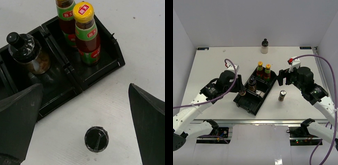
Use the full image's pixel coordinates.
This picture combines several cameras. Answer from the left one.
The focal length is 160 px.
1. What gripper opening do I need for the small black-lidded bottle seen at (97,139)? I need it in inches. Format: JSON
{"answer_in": 1.6}
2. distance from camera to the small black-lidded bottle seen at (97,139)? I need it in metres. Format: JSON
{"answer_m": 0.270}
